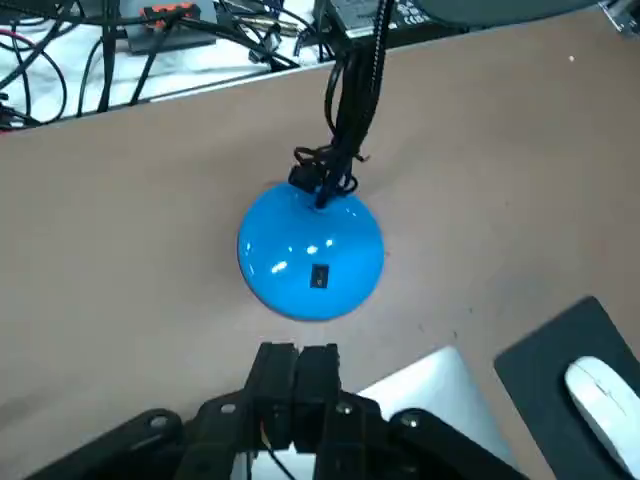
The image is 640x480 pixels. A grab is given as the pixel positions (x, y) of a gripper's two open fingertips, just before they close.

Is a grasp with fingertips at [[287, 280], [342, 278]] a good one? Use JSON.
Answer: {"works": true}

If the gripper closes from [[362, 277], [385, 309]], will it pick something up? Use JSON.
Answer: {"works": false, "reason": "misses"}

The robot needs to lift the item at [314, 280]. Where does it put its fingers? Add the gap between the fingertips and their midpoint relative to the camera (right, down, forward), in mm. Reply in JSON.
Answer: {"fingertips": [[295, 281], [335, 283]], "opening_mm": 36, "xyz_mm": [-7, 34, 344]}

